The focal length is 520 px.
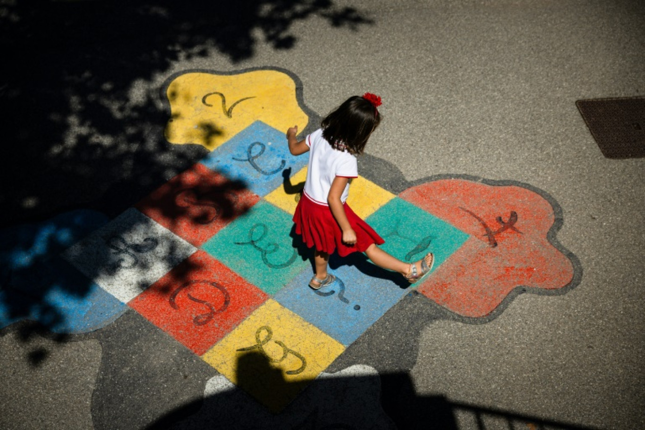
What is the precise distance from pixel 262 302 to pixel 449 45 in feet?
14.2

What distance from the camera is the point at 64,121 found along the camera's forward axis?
19.0 feet

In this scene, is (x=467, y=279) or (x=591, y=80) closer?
(x=467, y=279)

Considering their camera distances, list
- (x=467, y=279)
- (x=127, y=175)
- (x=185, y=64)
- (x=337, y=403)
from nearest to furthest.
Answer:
(x=337, y=403), (x=467, y=279), (x=127, y=175), (x=185, y=64)

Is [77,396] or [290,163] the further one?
[290,163]

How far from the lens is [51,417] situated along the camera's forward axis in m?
3.65

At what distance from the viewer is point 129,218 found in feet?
15.8

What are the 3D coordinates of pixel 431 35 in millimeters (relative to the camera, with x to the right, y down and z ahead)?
(1425, -2348, 6777)

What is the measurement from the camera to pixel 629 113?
571cm

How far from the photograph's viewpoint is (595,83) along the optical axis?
6.07 m

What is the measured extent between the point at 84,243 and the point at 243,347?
1.84 metres

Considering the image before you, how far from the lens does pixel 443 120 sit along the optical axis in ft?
18.6

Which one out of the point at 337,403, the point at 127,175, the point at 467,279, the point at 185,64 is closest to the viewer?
the point at 337,403

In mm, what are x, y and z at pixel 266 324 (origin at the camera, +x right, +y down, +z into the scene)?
(-435, 850, 4043)

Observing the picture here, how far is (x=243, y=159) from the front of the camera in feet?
17.4

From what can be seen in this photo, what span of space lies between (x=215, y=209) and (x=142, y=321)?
1.25 m

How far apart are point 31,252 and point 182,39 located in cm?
348

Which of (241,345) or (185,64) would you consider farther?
(185,64)

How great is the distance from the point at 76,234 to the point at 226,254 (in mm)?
1418

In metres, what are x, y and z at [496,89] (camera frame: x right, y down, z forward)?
(2.01, -1.46, 6.02)

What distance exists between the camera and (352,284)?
14.1ft

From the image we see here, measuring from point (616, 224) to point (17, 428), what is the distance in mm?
5068

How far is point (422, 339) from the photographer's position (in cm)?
393
